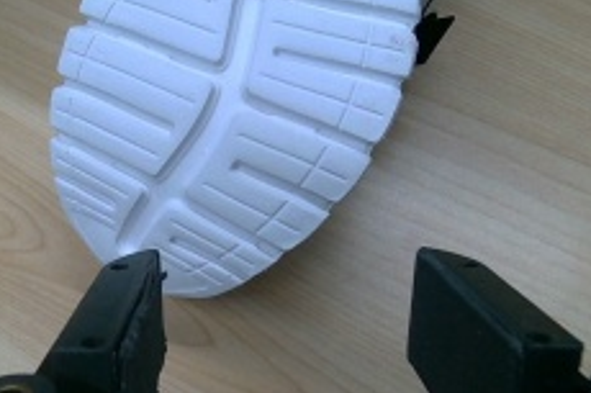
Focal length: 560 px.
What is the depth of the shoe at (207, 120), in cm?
16.7
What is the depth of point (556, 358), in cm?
7.0
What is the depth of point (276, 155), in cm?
15.5
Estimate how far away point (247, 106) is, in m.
0.157
